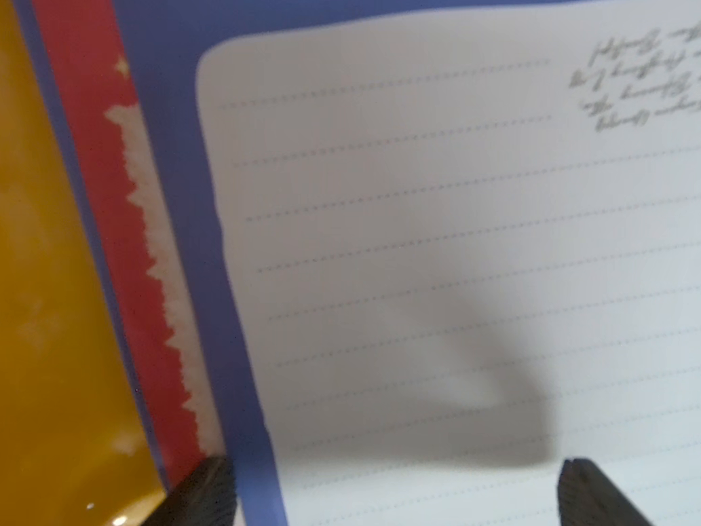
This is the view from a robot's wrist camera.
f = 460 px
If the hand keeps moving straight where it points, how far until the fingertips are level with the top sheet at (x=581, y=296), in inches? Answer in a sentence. The along-axis distance from the fingertips to the top sheet at (x=581, y=296) works out to 0.5 inches.
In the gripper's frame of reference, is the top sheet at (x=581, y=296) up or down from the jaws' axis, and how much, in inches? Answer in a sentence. For the arm to point straight at the top sheet at (x=581, y=296), its up/down shift in the gripper's own frame is 1.3 inches up.
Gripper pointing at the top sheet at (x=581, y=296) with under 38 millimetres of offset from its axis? no
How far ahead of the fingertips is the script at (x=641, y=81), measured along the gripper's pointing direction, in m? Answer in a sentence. Ignoring sideways offset, the script at (x=641, y=81) is ahead of the fingertips along the tool axis by 0.020 metres.
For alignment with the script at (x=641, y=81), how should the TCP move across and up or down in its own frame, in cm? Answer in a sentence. To center the script at (x=641, y=81) on the tool axis, the gripper moves 4.4 centimetres to the right and 7.2 centimetres up.
